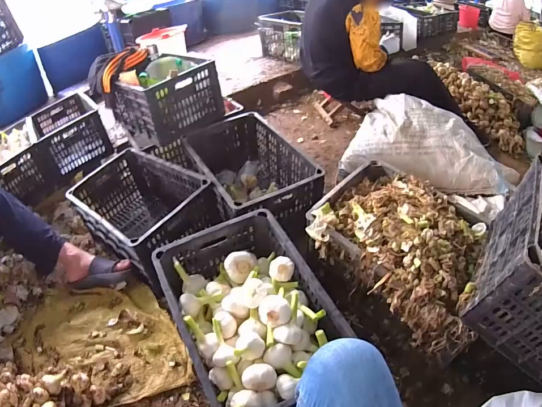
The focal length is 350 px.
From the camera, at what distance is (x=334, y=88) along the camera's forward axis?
149.3 cm

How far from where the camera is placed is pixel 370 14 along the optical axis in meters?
1.278

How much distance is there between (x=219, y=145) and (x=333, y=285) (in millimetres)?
683

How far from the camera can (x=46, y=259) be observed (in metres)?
1.002

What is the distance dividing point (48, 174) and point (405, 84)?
1.681m

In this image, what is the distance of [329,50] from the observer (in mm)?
1416

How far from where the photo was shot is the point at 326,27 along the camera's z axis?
1.379 meters

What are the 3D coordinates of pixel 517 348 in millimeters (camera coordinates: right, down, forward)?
(477, 249, 488)

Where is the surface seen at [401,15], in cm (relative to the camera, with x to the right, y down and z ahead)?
(113.3, -156.5, 245.7)

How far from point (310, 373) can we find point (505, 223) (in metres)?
0.516

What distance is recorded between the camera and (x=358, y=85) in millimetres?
1467

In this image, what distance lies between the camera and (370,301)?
780 millimetres

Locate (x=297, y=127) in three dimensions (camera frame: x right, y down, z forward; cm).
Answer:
(13.5, -37.5, 168.5)

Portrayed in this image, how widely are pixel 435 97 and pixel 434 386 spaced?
1.425m

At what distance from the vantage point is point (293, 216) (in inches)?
39.94

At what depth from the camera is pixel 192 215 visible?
3.142 feet
